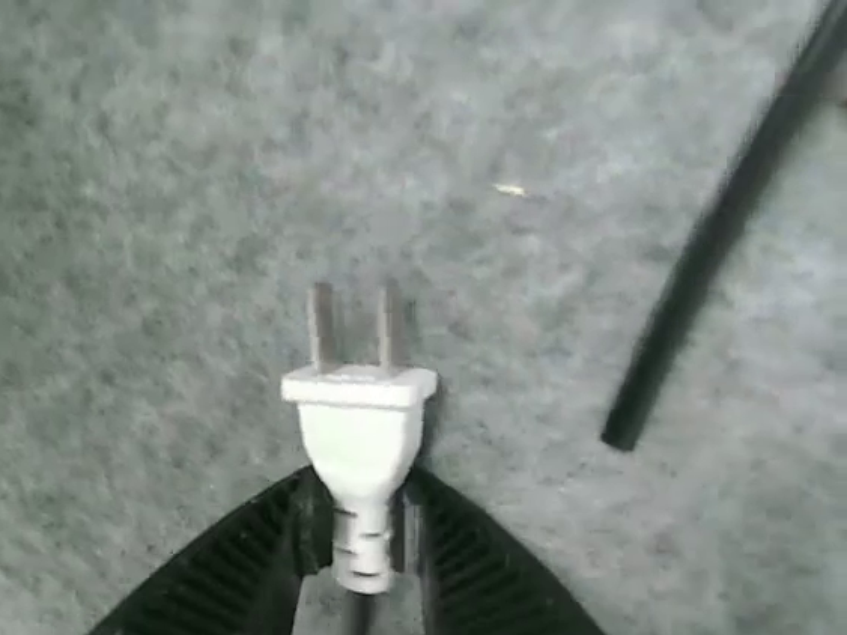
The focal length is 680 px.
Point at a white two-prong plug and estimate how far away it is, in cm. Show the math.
Location: (360, 413)
Endpoints: (299, 421), (418, 449)
Size in the image = sqrt((418 - 299)**2 + (449 - 421)**2) = 122 px
Real size ~ 2.0 cm
Depth = focal length * real size / size in the image = 680 * 2.0 / 122 = 11.1 cm
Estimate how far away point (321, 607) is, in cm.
13.8
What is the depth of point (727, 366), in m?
0.106
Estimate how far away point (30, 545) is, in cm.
15.4
